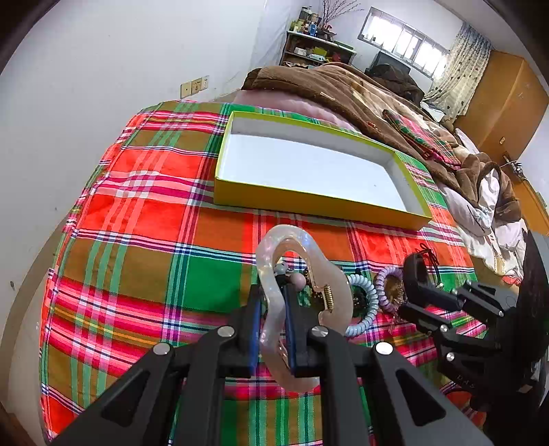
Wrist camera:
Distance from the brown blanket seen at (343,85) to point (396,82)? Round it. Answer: Best guess: 1.73 m.
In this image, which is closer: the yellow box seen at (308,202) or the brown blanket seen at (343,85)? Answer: The closer one is the yellow box.
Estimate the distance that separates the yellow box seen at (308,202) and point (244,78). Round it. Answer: roughly 1.72 m
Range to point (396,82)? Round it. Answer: That's 1.46 m.
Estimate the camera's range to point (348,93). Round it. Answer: Close to 0.55 m.
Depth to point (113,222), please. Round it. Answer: Estimated at 0.16 m.
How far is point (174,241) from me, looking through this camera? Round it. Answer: That's 0.17 m.
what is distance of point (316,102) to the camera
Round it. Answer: The depth is 0.44 m.
